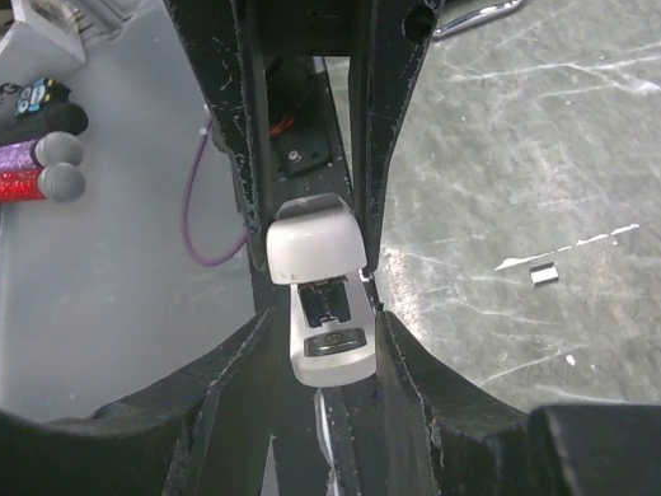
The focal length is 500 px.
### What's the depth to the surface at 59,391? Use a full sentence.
From where the picture was taken, the surface at 59,391 is about 554 mm away.

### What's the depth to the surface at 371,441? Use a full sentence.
From where the picture was taken, the surface at 371,441 is about 398 mm away.

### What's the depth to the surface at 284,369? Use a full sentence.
From where the picture was taken, the surface at 284,369 is about 448 mm away.

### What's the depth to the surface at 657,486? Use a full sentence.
From where the picture was taken, the surface at 657,486 is about 30 mm away.

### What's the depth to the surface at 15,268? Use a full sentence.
From where the picture was taken, the surface at 15,268 is about 657 mm away.

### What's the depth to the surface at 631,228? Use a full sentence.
From where the picture was taken, the surface at 631,228 is about 374 mm away.

